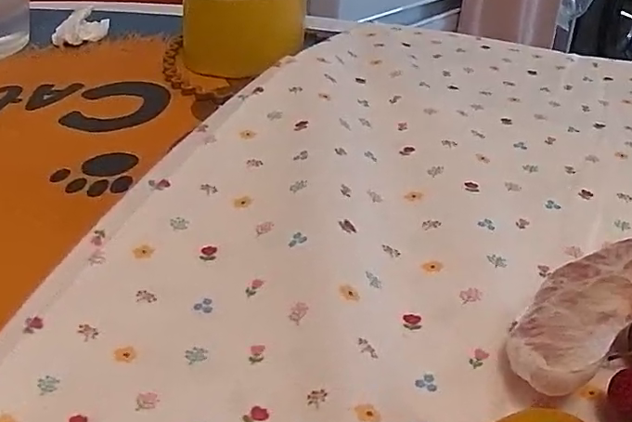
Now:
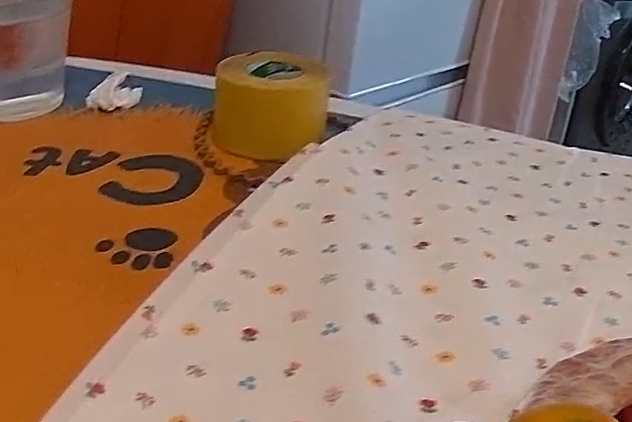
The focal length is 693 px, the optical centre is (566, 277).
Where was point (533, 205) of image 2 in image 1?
[530, 109]
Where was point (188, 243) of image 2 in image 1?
[148, 164]
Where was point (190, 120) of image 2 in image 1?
[160, 46]
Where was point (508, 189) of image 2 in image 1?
[502, 93]
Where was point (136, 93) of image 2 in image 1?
[104, 25]
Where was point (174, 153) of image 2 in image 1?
[140, 79]
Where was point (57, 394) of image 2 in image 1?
out of view
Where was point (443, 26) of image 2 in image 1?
out of view
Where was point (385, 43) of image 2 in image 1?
out of view
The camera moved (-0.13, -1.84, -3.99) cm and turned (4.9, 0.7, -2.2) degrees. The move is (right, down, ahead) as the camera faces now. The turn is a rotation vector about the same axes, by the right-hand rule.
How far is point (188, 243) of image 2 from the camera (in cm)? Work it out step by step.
Same point in image 1: (148, 164)
Lens distortion: too large to triangulate
Depth ≈ 31.8 cm
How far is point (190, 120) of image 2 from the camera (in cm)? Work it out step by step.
Same point in image 1: (160, 46)
Lens distortion: too large to triangulate
Depth ≈ 43.0 cm
